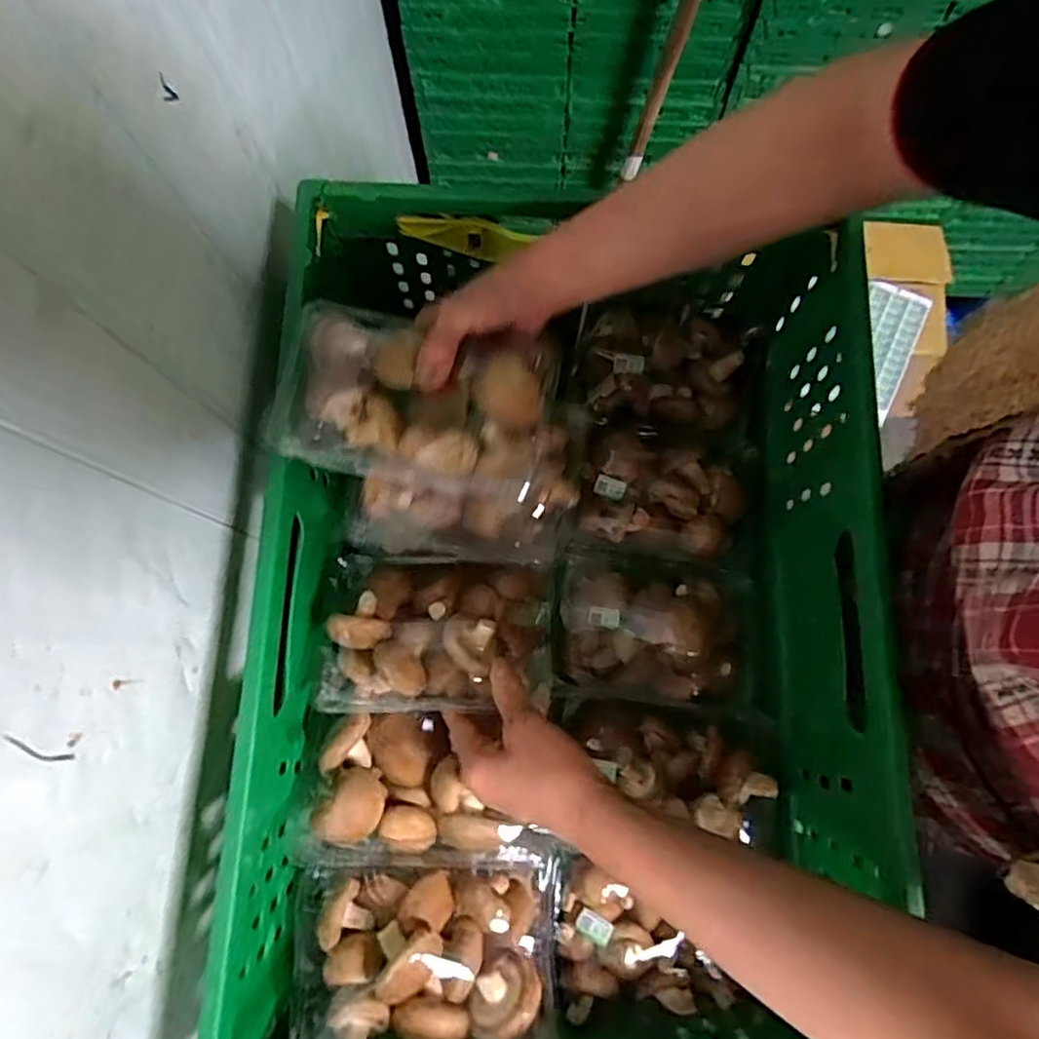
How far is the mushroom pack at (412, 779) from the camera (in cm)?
44.5
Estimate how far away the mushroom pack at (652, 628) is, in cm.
56.2
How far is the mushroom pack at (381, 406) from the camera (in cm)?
43.3
